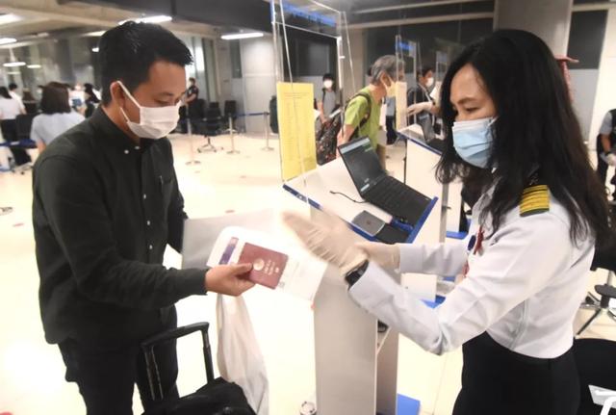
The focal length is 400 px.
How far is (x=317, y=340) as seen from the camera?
4.53 ft

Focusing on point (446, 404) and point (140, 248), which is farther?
point (446, 404)

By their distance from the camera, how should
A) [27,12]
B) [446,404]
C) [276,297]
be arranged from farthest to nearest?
1. [27,12]
2. [276,297]
3. [446,404]

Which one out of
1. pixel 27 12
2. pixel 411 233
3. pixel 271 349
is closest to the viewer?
pixel 411 233

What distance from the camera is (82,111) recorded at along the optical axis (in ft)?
27.9

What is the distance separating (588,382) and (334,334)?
0.75 metres

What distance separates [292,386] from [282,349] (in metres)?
0.30

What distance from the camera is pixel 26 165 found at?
7.28 metres

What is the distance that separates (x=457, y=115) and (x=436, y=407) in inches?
55.4

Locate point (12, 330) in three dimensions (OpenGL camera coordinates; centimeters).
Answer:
(-185, -77, -253)

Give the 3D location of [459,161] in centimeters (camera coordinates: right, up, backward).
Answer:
(45, 14, -120)

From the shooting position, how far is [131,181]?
1099 millimetres

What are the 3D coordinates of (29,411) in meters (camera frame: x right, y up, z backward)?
(-1.31, -0.96, -1.90)

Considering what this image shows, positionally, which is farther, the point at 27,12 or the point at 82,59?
the point at 82,59

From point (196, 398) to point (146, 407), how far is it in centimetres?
25

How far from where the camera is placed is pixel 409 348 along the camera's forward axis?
7.57ft

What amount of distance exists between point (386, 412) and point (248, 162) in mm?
6364

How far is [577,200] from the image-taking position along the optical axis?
82 centimetres

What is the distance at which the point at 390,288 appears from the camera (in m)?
0.83

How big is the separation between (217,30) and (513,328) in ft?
39.9

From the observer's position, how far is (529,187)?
2.78 feet

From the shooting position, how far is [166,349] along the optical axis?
4.51ft
